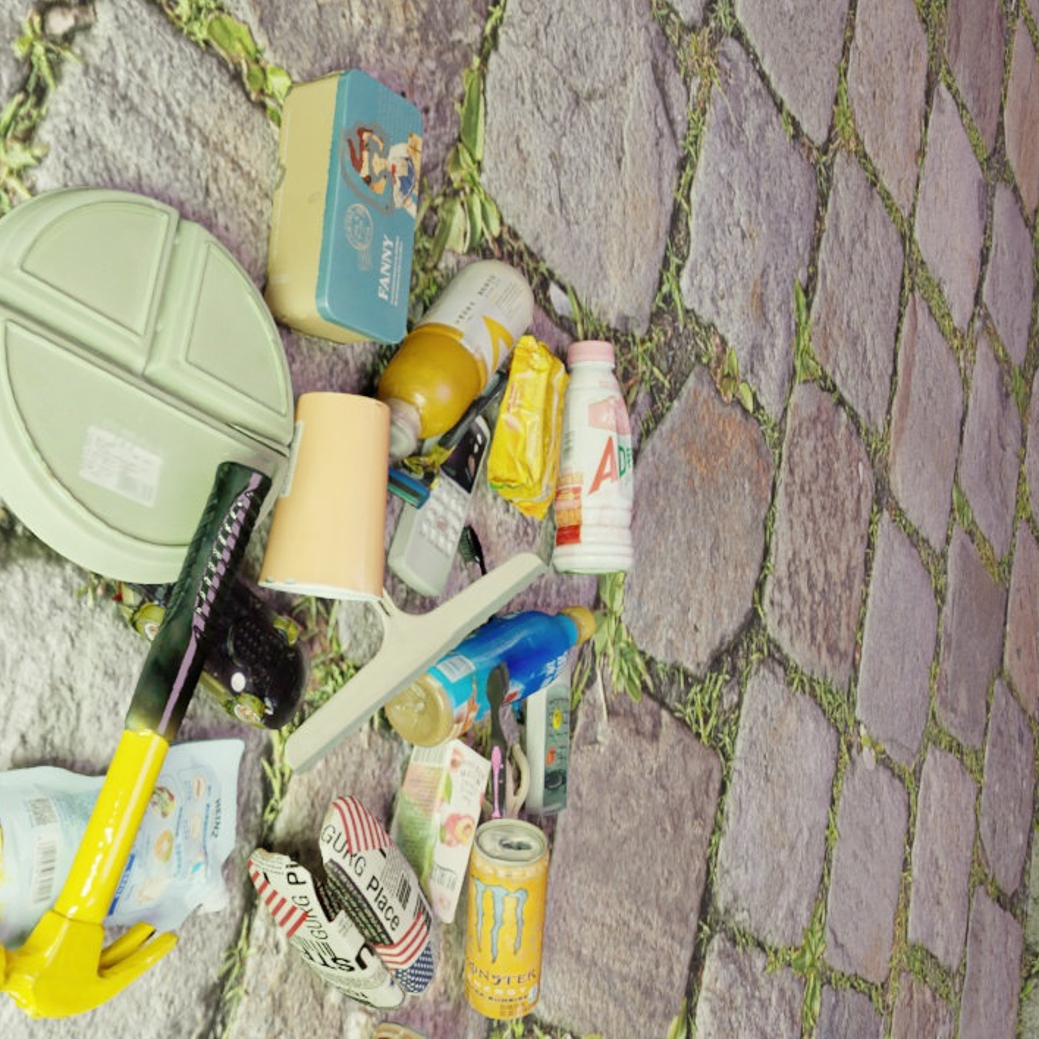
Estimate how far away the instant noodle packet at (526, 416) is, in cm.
107.5
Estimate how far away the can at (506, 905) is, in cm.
101.0
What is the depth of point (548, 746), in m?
1.11
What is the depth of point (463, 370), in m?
0.94
